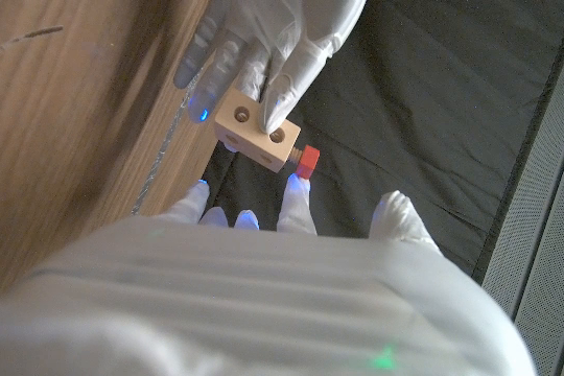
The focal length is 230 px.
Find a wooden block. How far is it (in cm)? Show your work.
Position in the image: (240, 135)
Edge pixels: (218, 109), (290, 152)
Size in pixels = √((290 − 218)² + (152 − 109)²) = 84 px
Physical size ≈ 5.8 cm
Depth = focal length × physical size / size in pixels = 230 × 5.8 / 84 = 15.9 cm
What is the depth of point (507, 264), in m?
1.154
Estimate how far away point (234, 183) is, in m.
0.587
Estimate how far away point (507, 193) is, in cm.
67.8
